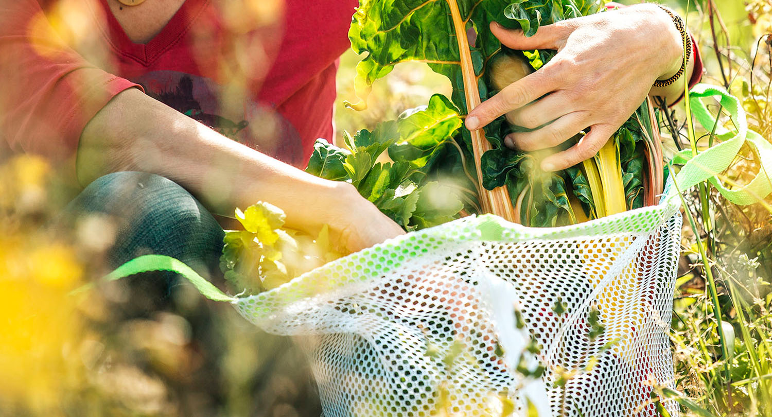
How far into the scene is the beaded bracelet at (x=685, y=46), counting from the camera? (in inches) That's 26.6 inches.
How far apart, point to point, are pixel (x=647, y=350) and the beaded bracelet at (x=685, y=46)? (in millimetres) Roughly 250 millimetres in a straight line.
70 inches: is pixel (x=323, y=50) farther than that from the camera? Nope.
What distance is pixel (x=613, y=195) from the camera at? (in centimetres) The depth is 66.4 centimetres.
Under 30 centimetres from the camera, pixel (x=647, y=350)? Nope.
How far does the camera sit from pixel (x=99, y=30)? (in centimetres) 72.4 centimetres or so.
